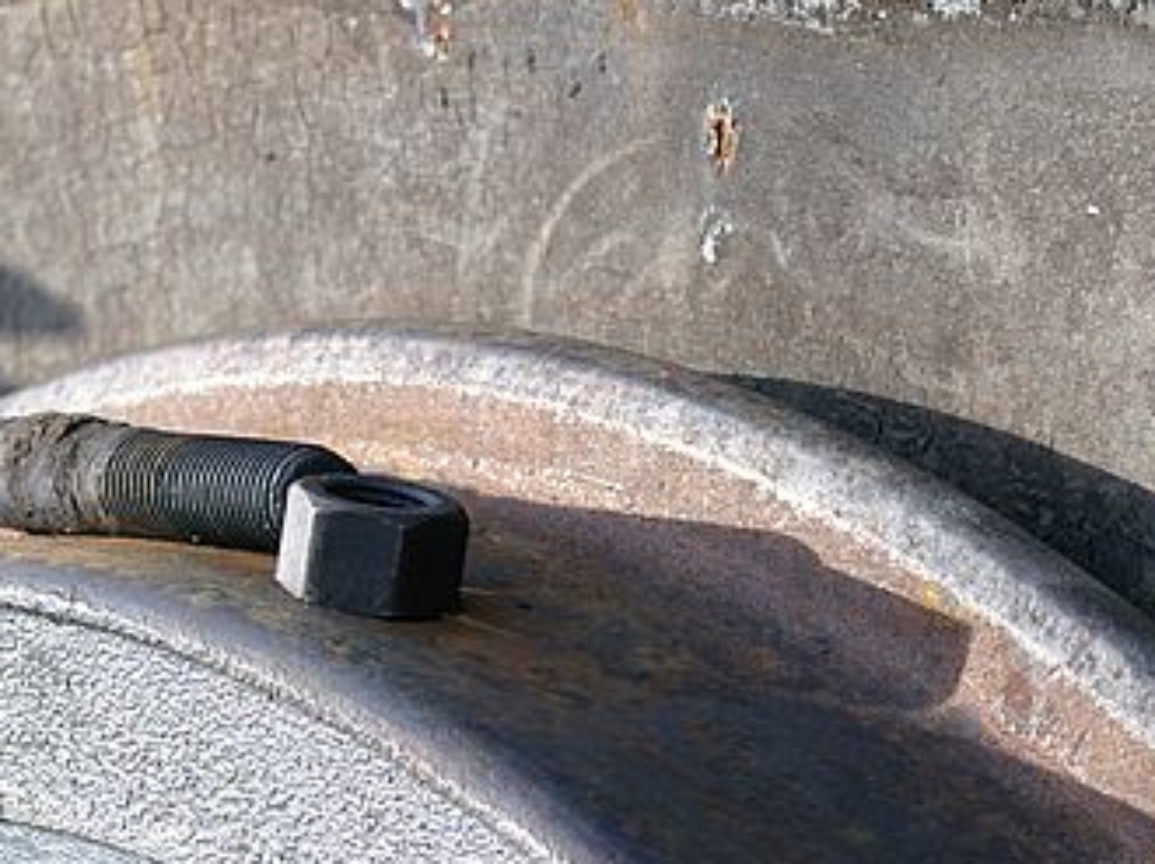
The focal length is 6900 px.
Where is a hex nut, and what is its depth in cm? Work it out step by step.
Pixel: (372, 547)
Opposite edges: (281, 536), (467, 561)
Span in pixels = sqrt((467 - 281)^2 + (561 - 536)^2) = 188 px
Physical span: about 3.8 cm
Depth = focal length * physical span / span in pixels = 6900 * 3.8 / 188 = 139.5 cm
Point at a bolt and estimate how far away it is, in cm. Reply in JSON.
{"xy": [117, 480], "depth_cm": 145.3}
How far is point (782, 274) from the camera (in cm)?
147.4
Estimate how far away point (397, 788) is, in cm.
134.6
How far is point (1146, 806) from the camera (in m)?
1.377
